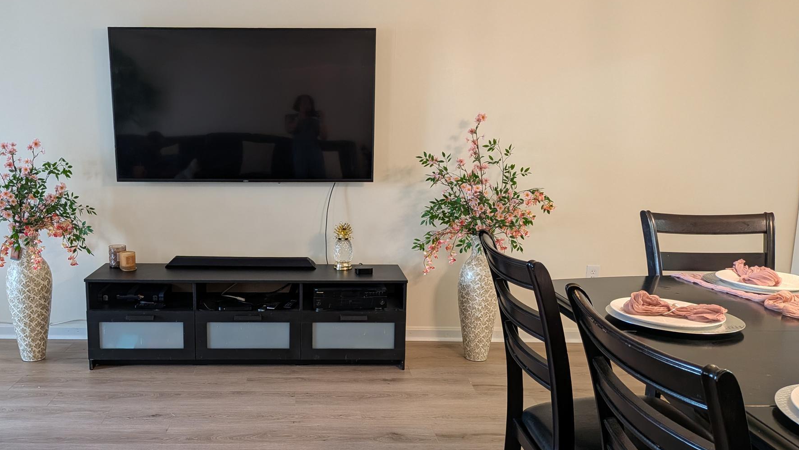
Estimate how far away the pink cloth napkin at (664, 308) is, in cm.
163.0
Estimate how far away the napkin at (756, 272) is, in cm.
200.3
